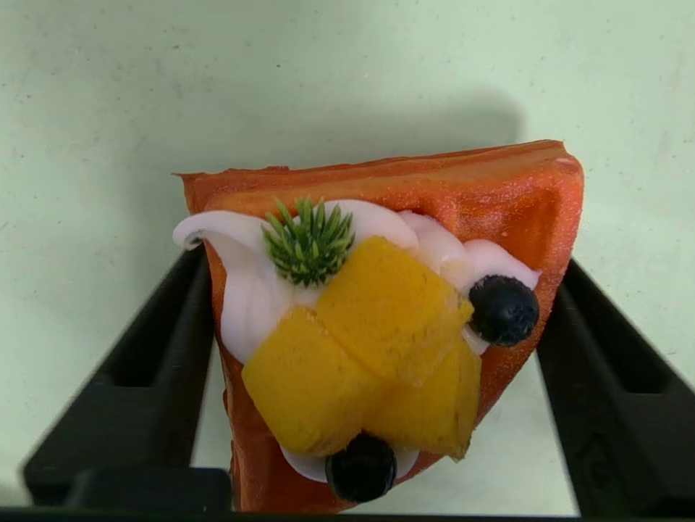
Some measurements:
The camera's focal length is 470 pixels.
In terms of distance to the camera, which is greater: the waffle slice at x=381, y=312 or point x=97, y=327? point x=97, y=327
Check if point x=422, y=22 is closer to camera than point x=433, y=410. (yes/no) no
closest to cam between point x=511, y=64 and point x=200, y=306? point x=200, y=306
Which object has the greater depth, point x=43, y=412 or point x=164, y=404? point x=43, y=412
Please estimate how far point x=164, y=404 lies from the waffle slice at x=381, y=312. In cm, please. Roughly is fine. 4cm
